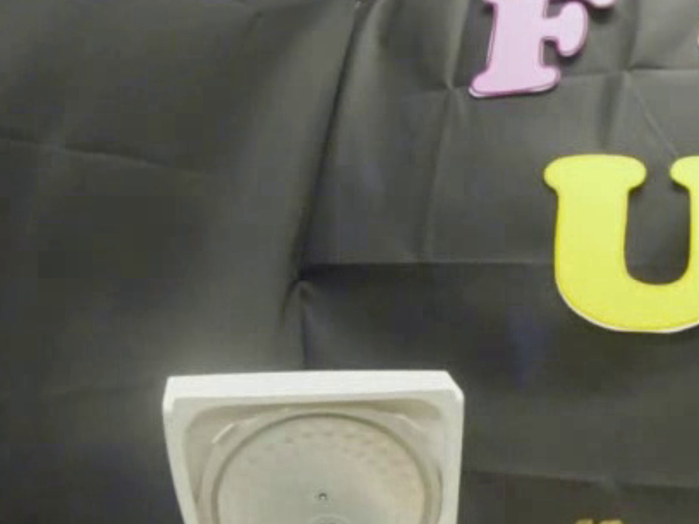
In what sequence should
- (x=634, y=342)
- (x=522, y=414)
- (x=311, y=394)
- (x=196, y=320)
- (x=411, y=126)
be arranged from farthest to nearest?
(x=411, y=126)
(x=196, y=320)
(x=522, y=414)
(x=634, y=342)
(x=311, y=394)

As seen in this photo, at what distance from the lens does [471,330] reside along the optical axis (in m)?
0.923

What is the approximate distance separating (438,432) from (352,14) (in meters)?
1.208

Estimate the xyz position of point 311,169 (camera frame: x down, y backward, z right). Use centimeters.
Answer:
(-22.2, -117.9, -9.1)

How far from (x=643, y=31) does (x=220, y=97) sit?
80.6 centimetres

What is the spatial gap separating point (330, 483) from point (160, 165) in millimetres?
715

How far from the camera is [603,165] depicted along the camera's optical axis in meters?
0.820

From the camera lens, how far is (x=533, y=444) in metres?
0.833

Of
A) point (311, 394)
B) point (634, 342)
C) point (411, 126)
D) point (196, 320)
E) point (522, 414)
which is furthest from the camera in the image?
point (411, 126)

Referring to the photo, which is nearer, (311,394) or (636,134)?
(311,394)

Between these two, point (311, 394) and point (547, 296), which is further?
point (547, 296)

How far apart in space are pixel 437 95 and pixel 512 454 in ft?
2.627

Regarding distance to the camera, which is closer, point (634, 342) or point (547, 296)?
point (634, 342)

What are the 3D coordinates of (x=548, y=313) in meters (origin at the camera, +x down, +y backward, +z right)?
(0.095, -0.847, 0.325)

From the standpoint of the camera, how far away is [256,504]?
419 millimetres

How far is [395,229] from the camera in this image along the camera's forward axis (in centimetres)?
104.8

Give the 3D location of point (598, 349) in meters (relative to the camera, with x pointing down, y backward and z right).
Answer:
(0.158, -0.789, 0.391)

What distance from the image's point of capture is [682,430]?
68.6 centimetres

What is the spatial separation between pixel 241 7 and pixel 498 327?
906mm

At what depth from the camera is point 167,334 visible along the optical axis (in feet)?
3.021

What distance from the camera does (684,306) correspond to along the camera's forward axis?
2.318 feet

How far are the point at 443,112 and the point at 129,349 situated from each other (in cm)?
75.6

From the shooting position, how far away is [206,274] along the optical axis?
990mm
